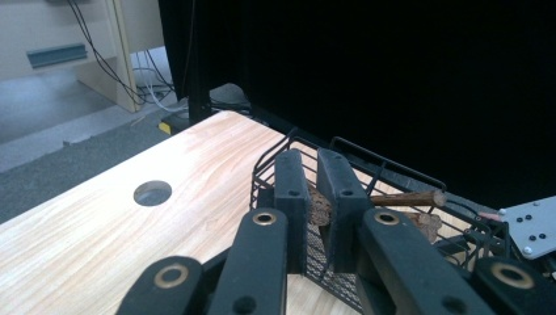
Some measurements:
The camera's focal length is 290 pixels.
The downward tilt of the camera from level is 38°.
